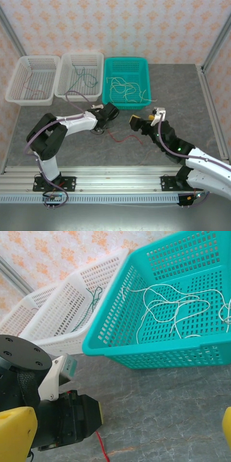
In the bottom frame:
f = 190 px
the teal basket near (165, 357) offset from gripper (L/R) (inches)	2 to the right
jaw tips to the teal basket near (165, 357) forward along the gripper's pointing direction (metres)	0.18
